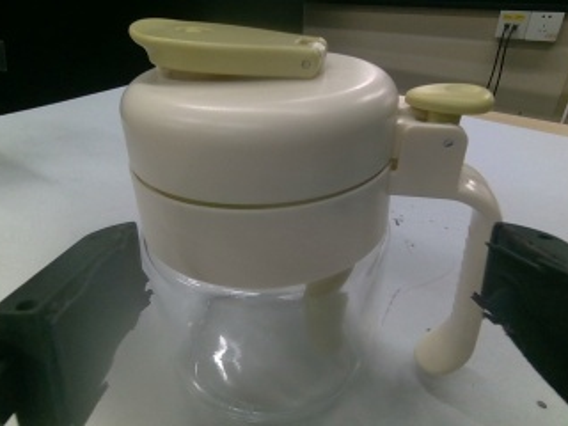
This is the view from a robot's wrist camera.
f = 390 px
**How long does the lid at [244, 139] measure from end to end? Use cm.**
About 6.6 centimeters.

